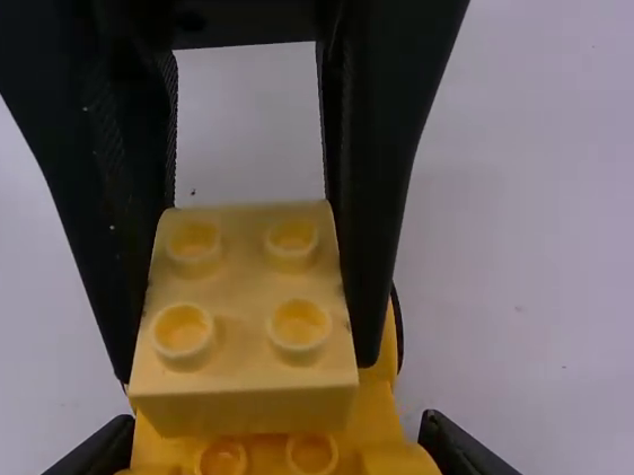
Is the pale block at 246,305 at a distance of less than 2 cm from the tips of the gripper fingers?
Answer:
No.
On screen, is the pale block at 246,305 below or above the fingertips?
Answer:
Above.
